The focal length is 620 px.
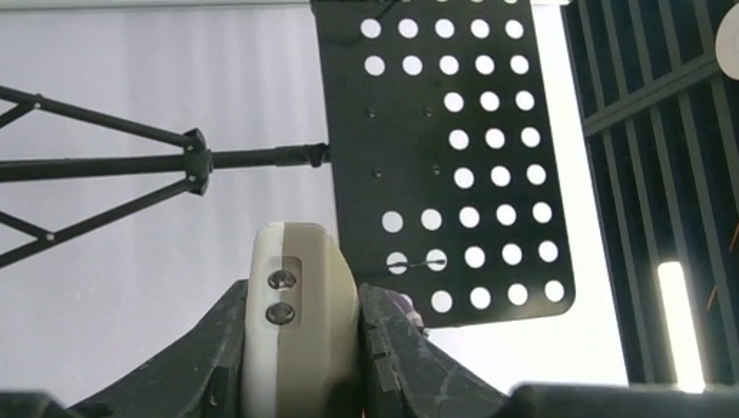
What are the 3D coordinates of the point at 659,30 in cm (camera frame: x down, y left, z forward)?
(-73.8, -119.1, 267.2)

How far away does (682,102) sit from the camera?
254.3 cm

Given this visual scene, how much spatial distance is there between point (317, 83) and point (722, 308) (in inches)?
80.21

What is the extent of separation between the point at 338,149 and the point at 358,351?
516 millimetres

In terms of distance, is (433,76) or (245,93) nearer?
(433,76)

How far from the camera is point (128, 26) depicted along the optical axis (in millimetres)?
878

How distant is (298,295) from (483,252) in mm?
573

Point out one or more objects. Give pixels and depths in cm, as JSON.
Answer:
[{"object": "remote", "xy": [302, 289], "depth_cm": 11.1}]

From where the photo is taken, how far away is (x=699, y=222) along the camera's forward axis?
2.482m

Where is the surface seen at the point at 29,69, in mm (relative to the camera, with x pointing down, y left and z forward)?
(-195, 473, 820)

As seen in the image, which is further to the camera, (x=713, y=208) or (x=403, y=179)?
(x=713, y=208)

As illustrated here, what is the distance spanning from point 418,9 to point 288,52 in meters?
0.312

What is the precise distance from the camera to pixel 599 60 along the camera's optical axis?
9.811 ft

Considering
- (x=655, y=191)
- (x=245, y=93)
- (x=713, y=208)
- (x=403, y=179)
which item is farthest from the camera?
(x=655, y=191)

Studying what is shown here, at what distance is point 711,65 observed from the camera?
239.4 centimetres

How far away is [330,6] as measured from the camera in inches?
25.95

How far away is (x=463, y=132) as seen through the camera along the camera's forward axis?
2.250 feet

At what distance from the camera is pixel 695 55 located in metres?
2.517
